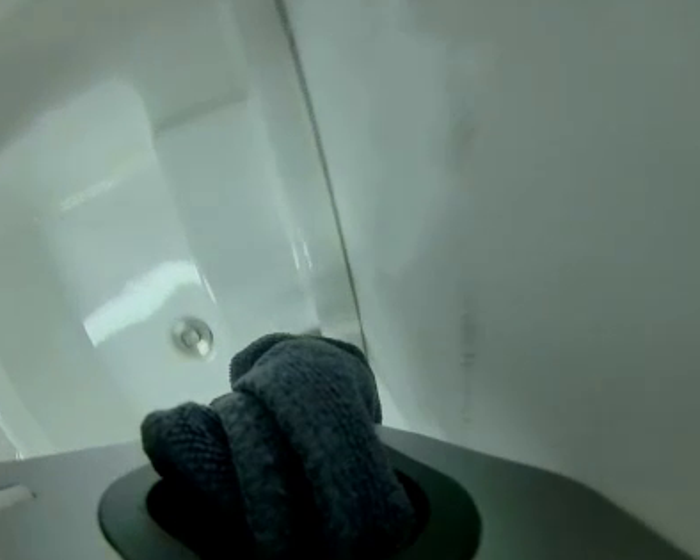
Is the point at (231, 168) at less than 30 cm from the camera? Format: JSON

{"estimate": true}

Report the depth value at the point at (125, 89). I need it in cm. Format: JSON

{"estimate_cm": 16}

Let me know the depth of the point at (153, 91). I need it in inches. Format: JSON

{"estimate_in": 7}

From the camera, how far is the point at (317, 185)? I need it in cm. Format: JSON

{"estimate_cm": 19}

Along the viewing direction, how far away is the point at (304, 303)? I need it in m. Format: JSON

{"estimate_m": 0.24}

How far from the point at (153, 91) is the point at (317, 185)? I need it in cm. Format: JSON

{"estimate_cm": 17}

